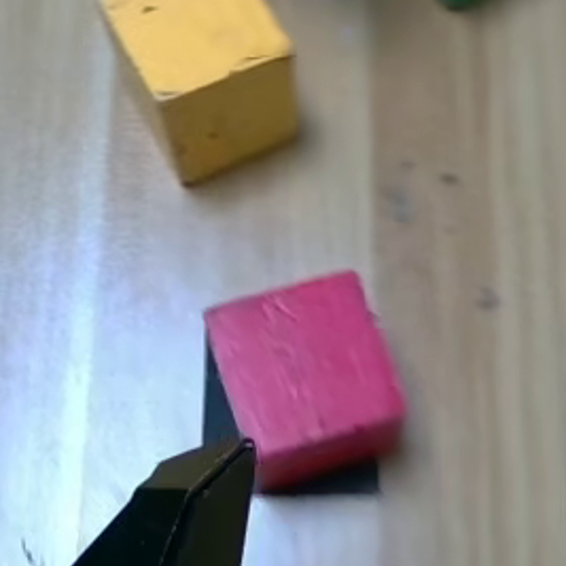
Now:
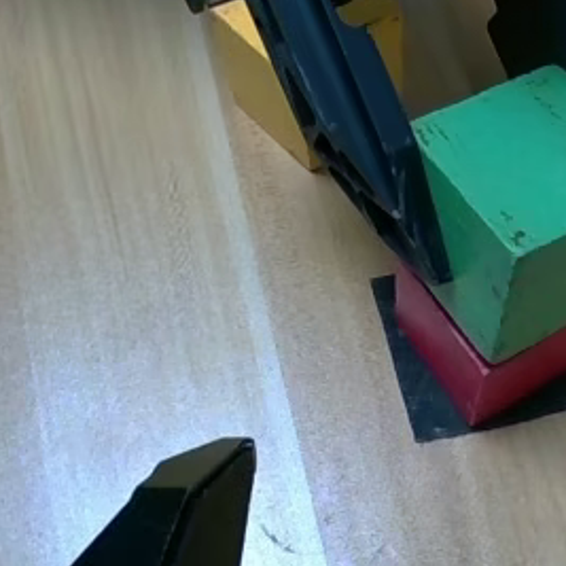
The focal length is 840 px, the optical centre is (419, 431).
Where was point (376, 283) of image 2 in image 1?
[209, 317]
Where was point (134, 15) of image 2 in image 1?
out of view
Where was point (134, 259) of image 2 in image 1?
out of view
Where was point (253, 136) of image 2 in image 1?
[136, 132]
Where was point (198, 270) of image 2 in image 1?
[37, 260]
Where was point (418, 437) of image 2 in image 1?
hidden
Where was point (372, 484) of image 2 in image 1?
hidden
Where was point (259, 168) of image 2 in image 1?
[132, 168]
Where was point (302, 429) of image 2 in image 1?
[91, 451]
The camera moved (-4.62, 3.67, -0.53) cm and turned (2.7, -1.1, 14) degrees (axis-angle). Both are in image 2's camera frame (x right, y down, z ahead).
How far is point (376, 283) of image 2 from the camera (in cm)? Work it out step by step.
Match in image 1: (209, 317)
Lens distortion: small
Corrected for the turn = (209, 317) rotated by (-2.7, 1.1, -14) degrees = (210, 409)
Shift in x = 210 − 376 = -166 px
Pixels from centre = 210 − 419 = -209 px
Depth = (focal length × move right − pixels from centre × move ahead) / shift = (840 × (-4.62) − (-209) × (-0.53)) / (-166) = (-3880.8 − 110.77) / (-166) = -3991.57 / (-166) = 24.0 cm
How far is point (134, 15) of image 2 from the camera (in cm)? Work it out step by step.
Match in image 1: out of view, so can't triangulate
Estimated depth ≈ 27.6 cm
